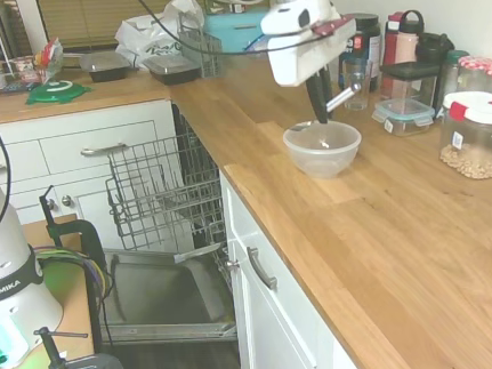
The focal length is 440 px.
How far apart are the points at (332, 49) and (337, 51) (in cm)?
1.7
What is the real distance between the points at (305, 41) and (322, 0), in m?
0.068
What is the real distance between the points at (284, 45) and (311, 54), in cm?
6.7
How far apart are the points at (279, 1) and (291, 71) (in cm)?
11.8
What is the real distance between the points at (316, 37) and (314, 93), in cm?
9.5
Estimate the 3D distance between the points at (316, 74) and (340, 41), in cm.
9.6
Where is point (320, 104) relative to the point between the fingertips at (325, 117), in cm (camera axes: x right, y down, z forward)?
-1.1, -1.9, -2.8
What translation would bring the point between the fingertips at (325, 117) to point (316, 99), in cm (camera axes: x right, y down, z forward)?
-1.7, -2.6, -3.1
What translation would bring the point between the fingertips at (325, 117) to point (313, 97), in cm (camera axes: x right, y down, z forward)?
-2.4, -3.1, -3.1
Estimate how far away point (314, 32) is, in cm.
72.6
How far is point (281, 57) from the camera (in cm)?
68.9
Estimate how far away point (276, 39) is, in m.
0.691
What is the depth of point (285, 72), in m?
0.696
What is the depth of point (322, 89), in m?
0.788
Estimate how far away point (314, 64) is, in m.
0.745
